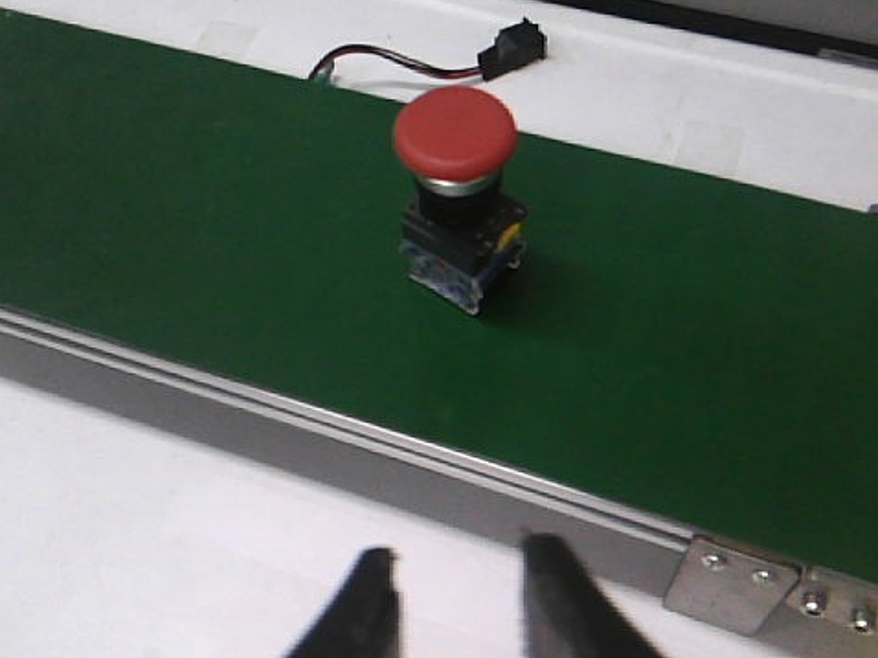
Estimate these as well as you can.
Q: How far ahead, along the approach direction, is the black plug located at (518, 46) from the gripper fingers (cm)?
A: 42.3
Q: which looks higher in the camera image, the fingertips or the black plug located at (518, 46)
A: The black plug located at (518, 46)
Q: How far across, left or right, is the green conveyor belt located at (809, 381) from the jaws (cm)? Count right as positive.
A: +11.7
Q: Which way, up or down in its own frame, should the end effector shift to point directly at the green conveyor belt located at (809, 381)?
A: down
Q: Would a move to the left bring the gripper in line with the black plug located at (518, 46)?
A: No
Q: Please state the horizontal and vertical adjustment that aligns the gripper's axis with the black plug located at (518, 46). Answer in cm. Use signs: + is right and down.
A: (+2.9, -6.0)
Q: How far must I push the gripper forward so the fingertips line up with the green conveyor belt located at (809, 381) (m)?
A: 0.192
